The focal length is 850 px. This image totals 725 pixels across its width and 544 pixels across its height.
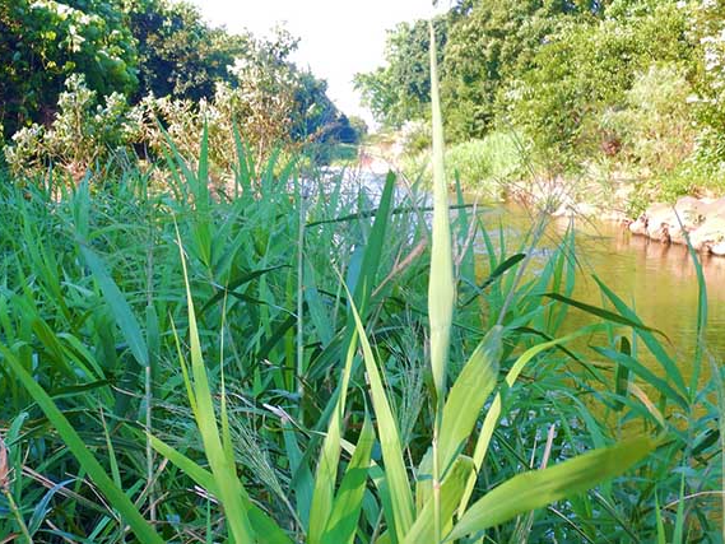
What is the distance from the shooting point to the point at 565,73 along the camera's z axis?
34.4 feet

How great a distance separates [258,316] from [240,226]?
0.63m

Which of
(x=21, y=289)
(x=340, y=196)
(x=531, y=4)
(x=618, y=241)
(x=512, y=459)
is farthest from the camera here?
(x=531, y=4)

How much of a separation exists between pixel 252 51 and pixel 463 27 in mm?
19761

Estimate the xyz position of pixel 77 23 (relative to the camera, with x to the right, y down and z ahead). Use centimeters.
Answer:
(-245, -214, 726)

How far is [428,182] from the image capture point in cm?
189

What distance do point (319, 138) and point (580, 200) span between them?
1.56m

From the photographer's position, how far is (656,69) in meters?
13.1

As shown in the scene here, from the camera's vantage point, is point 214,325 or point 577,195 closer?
point 577,195

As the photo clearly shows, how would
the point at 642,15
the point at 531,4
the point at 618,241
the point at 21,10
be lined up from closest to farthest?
the point at 21,10 < the point at 618,241 < the point at 642,15 < the point at 531,4

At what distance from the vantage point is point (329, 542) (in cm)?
59

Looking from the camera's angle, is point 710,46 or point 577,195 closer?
point 577,195

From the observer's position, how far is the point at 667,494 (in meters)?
1.26

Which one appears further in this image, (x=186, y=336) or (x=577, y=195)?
(x=186, y=336)

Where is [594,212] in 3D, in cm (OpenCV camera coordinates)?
(35, -9, 131)

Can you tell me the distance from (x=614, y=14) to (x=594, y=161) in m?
18.9

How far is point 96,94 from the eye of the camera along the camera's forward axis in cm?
678

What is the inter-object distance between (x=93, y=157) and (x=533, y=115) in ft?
8.50

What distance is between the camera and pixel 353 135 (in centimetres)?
280

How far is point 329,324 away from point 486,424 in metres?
0.55

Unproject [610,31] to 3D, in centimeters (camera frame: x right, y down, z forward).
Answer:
(420, -407, 1451)

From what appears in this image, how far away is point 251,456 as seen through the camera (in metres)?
0.68

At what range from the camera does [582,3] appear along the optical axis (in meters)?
21.9
